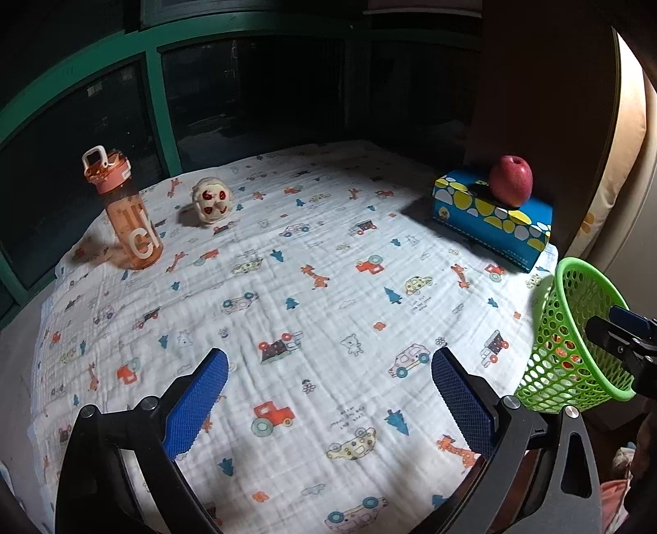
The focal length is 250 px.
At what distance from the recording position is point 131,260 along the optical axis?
0.354 meters

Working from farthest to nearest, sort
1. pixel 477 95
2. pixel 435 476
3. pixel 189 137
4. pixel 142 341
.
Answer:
1. pixel 189 137
2. pixel 477 95
3. pixel 142 341
4. pixel 435 476

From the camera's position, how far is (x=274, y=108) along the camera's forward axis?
23.31 inches

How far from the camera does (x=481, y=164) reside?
440 millimetres

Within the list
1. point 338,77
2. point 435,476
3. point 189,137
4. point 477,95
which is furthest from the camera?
point 338,77

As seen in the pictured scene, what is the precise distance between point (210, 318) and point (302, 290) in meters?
0.129

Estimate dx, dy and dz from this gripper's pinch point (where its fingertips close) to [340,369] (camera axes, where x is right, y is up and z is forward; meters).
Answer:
(0.014, -0.060, 0.125)

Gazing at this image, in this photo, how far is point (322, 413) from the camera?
222 millimetres

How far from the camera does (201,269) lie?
366 millimetres

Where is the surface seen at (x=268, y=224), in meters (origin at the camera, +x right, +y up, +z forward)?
(-0.107, 0.099, 0.445)

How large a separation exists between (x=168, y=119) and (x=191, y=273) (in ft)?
1.328

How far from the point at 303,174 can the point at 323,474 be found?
2.003 feet

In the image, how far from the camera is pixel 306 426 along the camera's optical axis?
0.212 meters

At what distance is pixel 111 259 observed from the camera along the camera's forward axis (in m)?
0.378

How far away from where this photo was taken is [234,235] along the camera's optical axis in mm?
426

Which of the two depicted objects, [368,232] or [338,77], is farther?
[338,77]

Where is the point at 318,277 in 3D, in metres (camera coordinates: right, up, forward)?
(-0.012, 0.002, 0.351)

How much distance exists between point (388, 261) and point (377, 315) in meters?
0.102

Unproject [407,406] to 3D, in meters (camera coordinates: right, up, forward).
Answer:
(0.079, -0.126, 0.220)

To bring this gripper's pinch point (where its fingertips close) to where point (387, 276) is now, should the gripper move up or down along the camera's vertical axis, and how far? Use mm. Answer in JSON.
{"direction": "up", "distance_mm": 39}

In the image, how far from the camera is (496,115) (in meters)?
0.349

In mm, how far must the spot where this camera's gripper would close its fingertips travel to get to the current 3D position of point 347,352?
149

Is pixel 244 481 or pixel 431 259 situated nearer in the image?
pixel 244 481

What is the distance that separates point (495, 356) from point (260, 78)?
2.577ft

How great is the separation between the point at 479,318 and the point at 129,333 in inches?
19.15

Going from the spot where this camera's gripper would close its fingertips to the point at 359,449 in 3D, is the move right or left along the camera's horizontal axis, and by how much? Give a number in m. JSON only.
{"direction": "right", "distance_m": 0.030}

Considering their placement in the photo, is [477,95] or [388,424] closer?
[388,424]
